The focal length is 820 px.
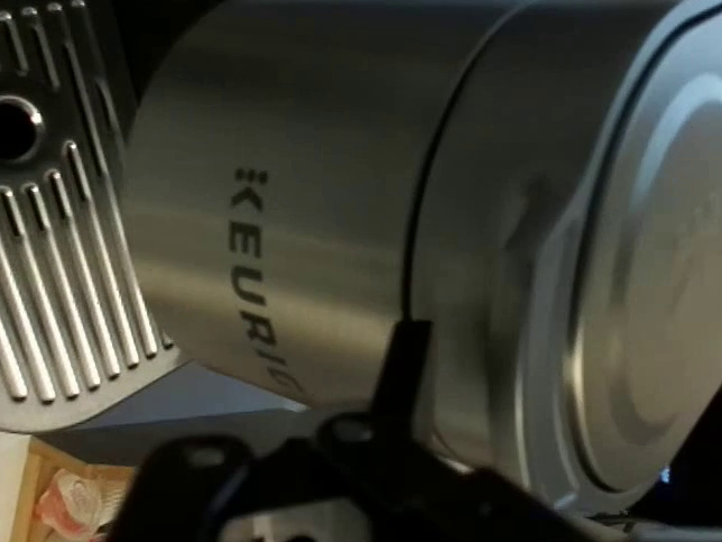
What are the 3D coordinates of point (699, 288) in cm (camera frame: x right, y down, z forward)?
(8.4, 0.5, 19.5)

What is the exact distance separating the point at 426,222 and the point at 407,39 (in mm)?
47

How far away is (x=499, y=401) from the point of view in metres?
0.152

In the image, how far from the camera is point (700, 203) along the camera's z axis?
0.604ft

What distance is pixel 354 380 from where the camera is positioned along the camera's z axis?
186 millimetres

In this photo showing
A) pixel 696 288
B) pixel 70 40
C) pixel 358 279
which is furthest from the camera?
pixel 70 40

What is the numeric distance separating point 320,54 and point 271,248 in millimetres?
46

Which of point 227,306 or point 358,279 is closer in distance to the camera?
point 358,279

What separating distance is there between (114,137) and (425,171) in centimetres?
27.1

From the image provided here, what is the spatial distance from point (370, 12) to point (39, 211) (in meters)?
0.231

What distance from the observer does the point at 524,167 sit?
0.149 metres

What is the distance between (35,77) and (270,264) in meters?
0.228

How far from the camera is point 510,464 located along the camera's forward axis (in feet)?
0.511

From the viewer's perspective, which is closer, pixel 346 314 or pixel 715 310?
pixel 346 314

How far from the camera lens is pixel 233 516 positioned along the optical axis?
102 millimetres

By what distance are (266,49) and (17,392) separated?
0.813 ft

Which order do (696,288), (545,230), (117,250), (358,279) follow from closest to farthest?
(545,230), (358,279), (696,288), (117,250)

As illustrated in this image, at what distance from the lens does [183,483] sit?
0.348 ft

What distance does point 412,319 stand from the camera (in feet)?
0.536

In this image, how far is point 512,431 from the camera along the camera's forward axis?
0.152 m

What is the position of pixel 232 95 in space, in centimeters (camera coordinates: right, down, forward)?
(-2.9, -4.1, 19.8)

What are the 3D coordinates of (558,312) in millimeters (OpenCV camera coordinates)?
(36, 8, 147)
